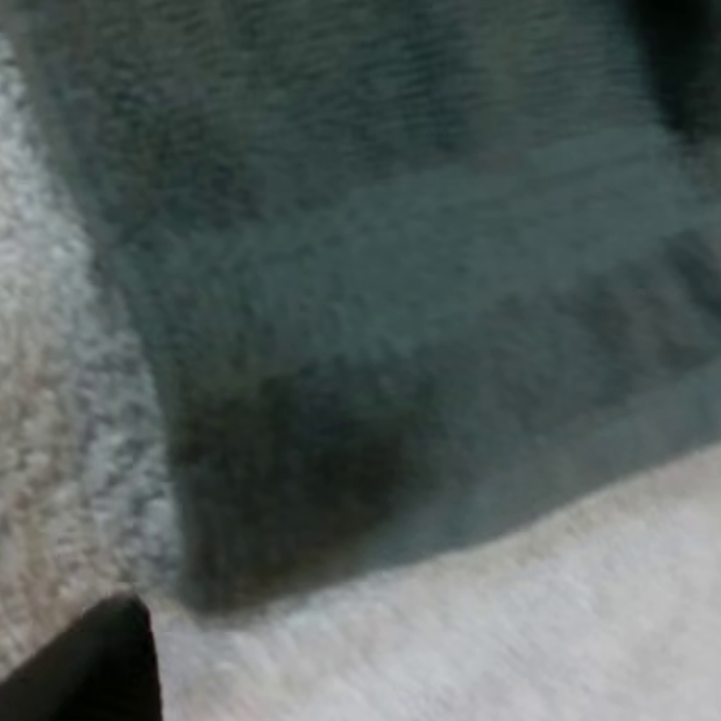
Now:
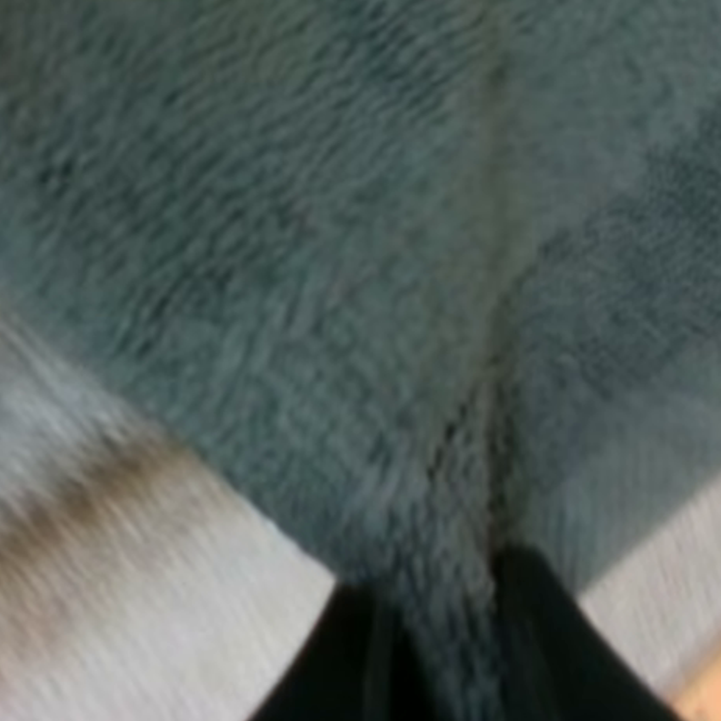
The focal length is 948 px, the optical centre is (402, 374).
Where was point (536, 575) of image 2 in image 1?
on the gripper
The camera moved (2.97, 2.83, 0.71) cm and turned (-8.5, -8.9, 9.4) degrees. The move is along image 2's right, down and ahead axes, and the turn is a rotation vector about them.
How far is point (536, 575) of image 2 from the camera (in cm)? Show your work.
Match in image 1: it moves with the camera, so can't triangulate
Estimated depth: about 7.3 cm
